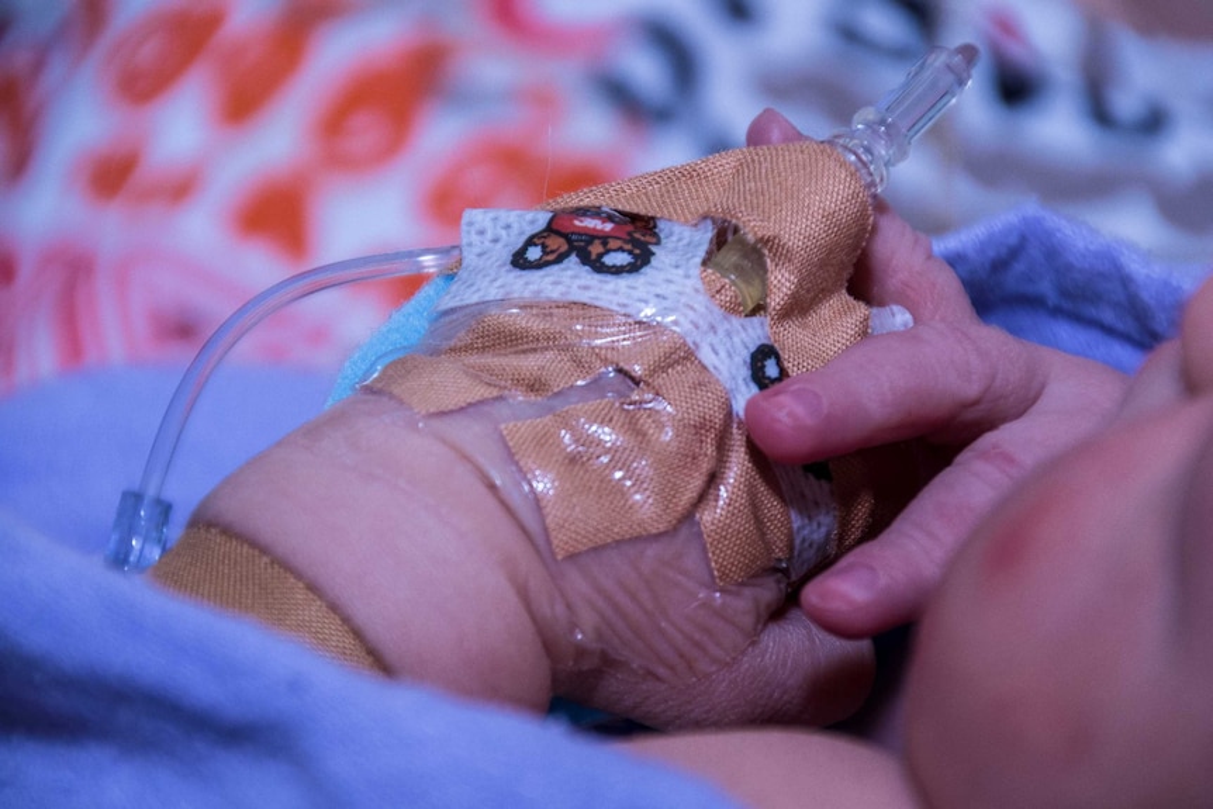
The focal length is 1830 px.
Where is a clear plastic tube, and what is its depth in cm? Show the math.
Location: (148, 500)
Edges: (106, 556), (449, 246)
Size in pixels = sqrt((449 - 106)^2 + (556 - 246)^2) = 462 px
Real size: about 5.3 cm
Depth = focal length * real size / size in pixels = 1830 * 5.3 / 462 = 21.0 cm
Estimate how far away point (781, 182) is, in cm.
19.1
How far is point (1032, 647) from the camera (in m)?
0.147
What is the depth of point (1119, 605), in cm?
14.3
